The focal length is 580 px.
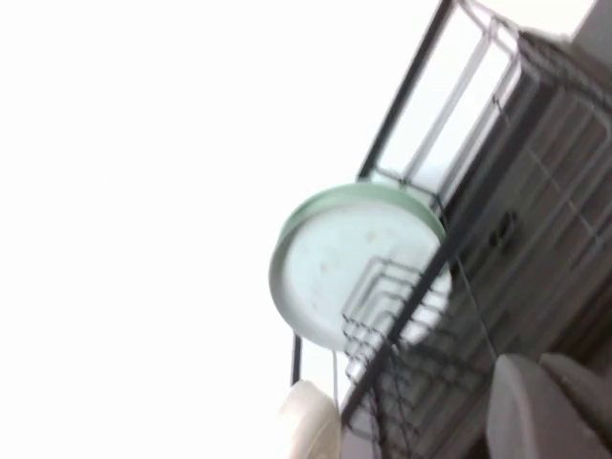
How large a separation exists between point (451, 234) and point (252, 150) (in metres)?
0.340

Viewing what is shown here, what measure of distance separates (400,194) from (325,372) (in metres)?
0.363

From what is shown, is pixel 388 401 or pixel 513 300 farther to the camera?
pixel 388 401

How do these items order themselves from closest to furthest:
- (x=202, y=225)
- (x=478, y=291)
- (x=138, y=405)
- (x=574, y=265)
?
(x=574, y=265), (x=478, y=291), (x=202, y=225), (x=138, y=405)

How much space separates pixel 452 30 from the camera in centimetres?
61.3

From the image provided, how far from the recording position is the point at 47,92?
2.083 ft

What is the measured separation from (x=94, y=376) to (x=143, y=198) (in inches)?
12.12

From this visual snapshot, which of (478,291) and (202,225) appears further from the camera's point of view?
(202,225)

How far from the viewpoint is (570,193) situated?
1.534ft

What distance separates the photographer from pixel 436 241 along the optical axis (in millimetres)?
565

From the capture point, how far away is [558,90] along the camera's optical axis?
1.131 ft

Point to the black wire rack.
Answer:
(497, 220)

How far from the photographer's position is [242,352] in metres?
0.826

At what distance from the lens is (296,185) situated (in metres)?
0.693

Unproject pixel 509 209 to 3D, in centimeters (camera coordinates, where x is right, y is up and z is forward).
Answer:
(19.3, 3.0, 55.0)

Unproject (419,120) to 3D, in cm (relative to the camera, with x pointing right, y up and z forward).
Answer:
(13.1, 13.8, 66.0)

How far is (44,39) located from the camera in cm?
60.6

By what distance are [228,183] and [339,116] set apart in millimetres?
154
